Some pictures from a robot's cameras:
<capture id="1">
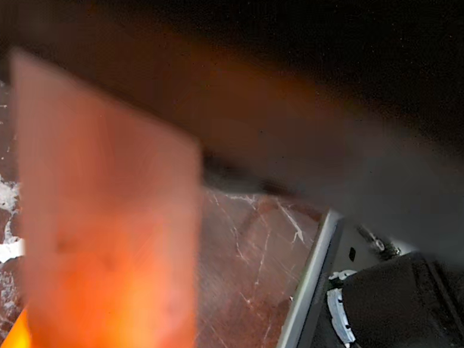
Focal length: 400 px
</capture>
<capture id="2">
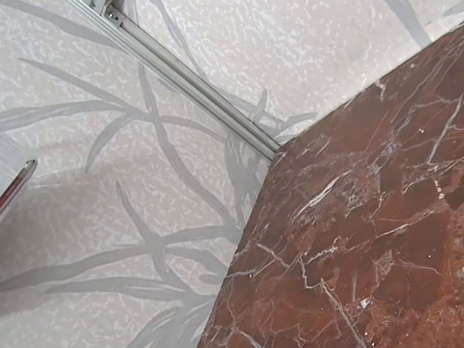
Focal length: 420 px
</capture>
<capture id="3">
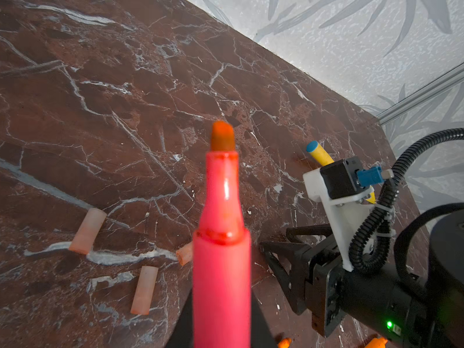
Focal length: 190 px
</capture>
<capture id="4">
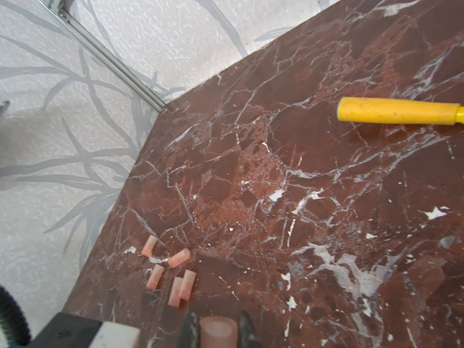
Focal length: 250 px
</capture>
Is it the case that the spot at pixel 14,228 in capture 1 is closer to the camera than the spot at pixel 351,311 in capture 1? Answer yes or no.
yes

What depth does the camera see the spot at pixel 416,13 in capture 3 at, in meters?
0.509 metres

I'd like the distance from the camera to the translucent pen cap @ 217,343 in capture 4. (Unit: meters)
0.085 metres

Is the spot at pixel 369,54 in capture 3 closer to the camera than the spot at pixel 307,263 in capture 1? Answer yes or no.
no

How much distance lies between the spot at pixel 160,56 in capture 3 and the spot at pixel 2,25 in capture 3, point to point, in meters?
0.177 metres

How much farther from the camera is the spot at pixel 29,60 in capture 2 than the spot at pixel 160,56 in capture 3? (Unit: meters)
0.459 metres

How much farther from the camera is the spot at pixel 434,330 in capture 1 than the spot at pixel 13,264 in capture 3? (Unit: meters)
0.133 metres

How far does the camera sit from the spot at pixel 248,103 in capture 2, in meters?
0.869 metres

